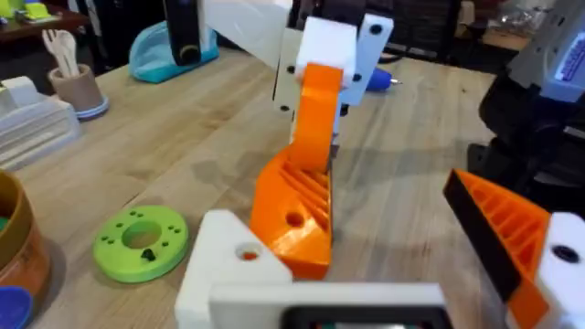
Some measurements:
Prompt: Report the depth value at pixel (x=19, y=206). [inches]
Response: about 9.8 inches

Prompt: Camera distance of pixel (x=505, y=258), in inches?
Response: about 4.7 inches

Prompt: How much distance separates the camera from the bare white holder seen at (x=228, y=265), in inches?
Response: about 4.0 inches

